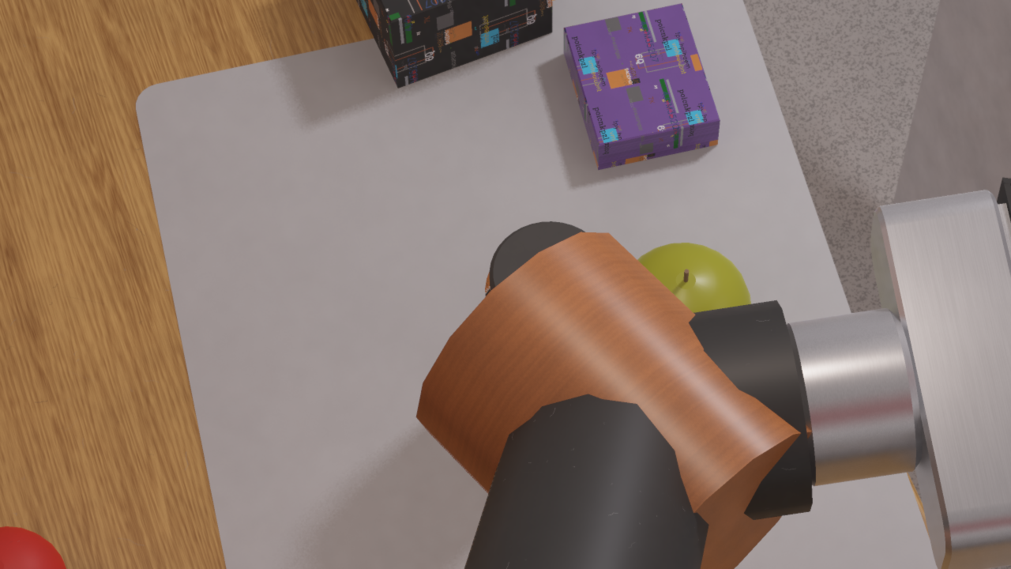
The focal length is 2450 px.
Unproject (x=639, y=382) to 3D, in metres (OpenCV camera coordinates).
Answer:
(0.050, 0.037, 0.921)

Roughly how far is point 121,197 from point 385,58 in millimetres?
177

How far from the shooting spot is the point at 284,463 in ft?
4.39

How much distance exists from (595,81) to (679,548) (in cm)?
58.2

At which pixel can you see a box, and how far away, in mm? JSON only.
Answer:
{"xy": [640, 86], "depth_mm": 1417}

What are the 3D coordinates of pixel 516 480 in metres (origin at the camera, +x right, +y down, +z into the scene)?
(0.004, 0.071, 0.890)

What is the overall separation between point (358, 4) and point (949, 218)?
0.59m

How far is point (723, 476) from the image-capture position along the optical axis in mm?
902

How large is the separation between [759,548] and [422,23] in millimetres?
357

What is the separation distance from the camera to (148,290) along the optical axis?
54.83 inches

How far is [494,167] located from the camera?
142.6cm

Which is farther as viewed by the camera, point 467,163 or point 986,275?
point 467,163

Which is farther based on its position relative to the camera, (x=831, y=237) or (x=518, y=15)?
(x=831, y=237)

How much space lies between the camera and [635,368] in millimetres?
924

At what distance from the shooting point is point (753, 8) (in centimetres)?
257.7

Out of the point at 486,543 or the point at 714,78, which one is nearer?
the point at 486,543

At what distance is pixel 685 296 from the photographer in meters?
1.31

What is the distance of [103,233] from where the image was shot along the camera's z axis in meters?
1.41
